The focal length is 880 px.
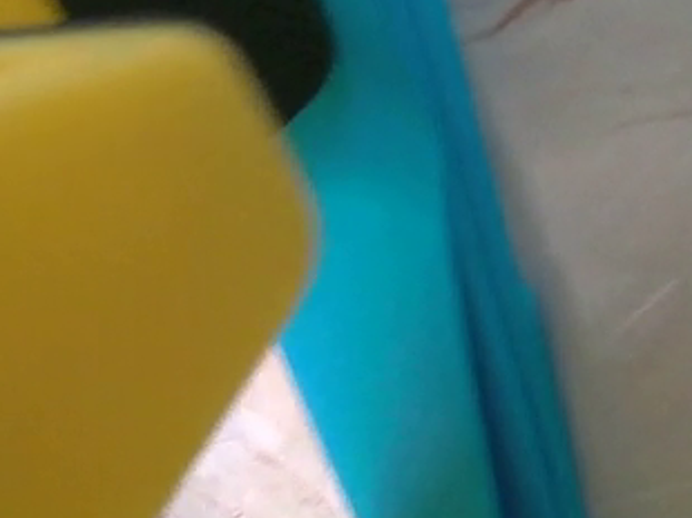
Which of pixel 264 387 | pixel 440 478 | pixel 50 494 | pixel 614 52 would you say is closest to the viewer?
pixel 50 494

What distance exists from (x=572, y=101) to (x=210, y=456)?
0.311 feet

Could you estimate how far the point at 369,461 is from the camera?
98 millimetres

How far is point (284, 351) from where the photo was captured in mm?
105

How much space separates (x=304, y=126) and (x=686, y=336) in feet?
0.131

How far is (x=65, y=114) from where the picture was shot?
0.129 feet

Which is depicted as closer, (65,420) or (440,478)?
(65,420)

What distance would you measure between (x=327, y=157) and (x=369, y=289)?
1.3cm

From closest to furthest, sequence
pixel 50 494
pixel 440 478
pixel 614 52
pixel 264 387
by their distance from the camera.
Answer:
pixel 50 494, pixel 614 52, pixel 440 478, pixel 264 387

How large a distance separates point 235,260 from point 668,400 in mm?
38

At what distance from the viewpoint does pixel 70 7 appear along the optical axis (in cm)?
7.4

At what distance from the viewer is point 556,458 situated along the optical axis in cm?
7.6

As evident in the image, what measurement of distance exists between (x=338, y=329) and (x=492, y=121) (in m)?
0.031

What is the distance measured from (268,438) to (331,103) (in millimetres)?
57

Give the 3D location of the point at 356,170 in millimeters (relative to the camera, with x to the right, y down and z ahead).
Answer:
(1, -8, 83)

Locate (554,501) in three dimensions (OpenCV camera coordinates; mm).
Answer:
(19, 22, 77)

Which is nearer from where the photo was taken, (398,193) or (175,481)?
(175,481)

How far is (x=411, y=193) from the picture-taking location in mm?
78

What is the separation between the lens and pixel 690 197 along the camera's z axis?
0.197 ft

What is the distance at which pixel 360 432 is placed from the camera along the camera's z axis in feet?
0.320

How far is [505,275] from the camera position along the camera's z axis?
7.5 centimetres

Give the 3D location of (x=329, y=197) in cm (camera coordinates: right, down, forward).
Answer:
(-0.2, -0.6, 8.7)
